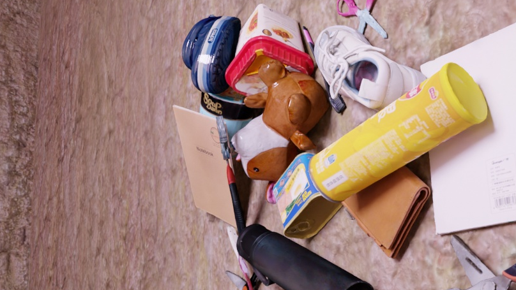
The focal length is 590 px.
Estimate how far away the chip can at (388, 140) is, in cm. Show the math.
Opposite edges: (312, 179), (479, 86)
Actual span parallel to the image plane ~ 21.8 cm
Apparent span = sqrt((479 - 312)**2 + (179 - 86)**2) = 191 px
Distance from the camera = focal length * actual span / apparent span = 590 * 21.8 / 191 = 67.3 cm
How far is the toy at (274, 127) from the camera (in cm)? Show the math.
Opposite edges: (297, 72), (262, 181)
Actual span parallel to the image plane ~ 17.4 cm
Apparent span = sqrt((297 - 262)**2 + (181 - 72)**2) = 114 px
Distance from the camera = focal length * actual span / apparent span = 590 * 17.4 / 114 = 90.1 cm
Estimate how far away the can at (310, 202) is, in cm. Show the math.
Opposite edges: (287, 167), (320, 230)
Actual span parallel to the image plane ~ 10.3 cm
Apparent span = sqrt((320 - 287)**2 + (230 - 167)**2) = 71 px
Distance from the camera = focal length * actual span / apparent span = 590 * 10.3 / 71 = 85.6 cm
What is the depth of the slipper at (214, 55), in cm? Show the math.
Opposite edges: (217, 16), (201, 92)
Actual span parallel to the image plane ~ 13.3 cm
Apparent span = sqrt((217 - 201)**2 + (92 - 16)**2) = 78 px
Distance from the camera = focal length * actual span / apparent span = 590 * 13.3 / 78 = 100.6 cm
